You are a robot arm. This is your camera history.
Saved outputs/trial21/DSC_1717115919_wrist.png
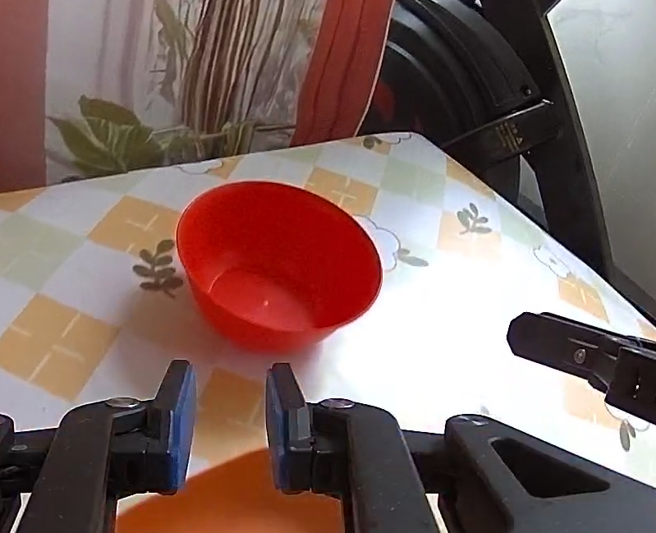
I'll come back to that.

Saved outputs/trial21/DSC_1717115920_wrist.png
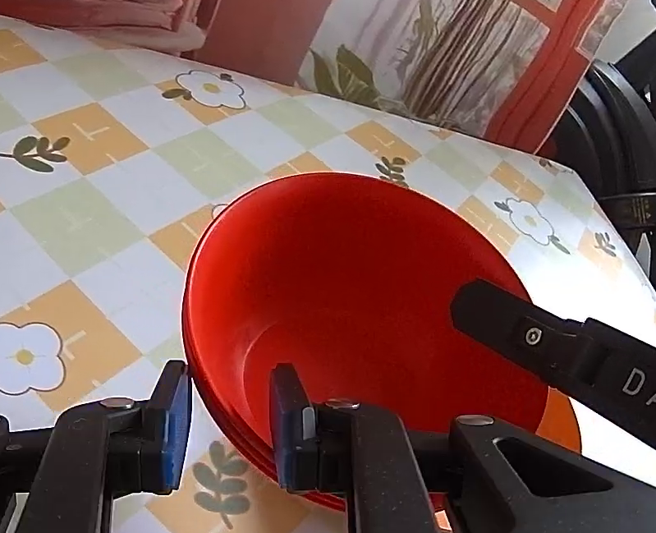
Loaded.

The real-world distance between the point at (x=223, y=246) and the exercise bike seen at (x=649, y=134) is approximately 80.3 cm.
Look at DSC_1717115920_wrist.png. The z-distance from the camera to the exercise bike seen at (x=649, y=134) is 78.5 cm.
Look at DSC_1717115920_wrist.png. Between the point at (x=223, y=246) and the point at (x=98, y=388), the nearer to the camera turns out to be the point at (x=223, y=246).
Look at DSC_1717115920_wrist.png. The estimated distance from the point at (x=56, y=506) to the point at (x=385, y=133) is 50.1 cm.
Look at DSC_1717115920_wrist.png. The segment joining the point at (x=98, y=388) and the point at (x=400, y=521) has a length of 22.8 cm.
